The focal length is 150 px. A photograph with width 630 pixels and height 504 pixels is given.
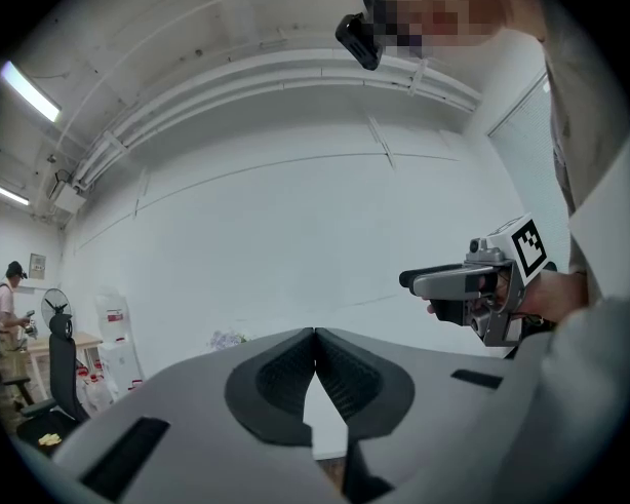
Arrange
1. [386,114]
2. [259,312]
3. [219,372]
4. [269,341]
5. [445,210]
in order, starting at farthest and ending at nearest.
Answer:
[386,114] → [445,210] → [259,312] → [269,341] → [219,372]

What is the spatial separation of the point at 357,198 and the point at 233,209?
33.96 inches

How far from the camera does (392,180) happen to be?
1.033 meters

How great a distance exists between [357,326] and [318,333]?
858mm

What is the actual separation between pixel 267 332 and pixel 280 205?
0.799m

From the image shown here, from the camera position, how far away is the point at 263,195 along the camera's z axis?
3.317ft

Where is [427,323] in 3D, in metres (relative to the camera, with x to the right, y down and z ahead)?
(0.728, 0.468, 0.822)

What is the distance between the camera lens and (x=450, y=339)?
783mm

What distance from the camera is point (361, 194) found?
1008mm

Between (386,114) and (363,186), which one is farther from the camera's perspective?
(386,114)

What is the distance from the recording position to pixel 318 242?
3.098 ft

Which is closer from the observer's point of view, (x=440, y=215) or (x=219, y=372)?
(x=219, y=372)

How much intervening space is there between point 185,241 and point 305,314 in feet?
3.318

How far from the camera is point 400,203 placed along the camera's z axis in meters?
0.996

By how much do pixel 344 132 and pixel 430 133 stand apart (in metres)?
0.991

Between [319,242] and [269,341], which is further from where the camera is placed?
[319,242]

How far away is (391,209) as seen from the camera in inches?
38.81

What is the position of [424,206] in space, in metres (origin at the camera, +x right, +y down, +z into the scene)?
(0.817, -0.339, 0.993)

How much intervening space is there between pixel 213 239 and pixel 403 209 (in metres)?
1.338

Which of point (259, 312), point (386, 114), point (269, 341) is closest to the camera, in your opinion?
point (269, 341)

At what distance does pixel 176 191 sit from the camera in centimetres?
103.6

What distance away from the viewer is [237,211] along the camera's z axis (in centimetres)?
99.1

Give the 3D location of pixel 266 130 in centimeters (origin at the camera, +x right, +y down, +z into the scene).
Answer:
(-43.7, -108.3, 114.4)
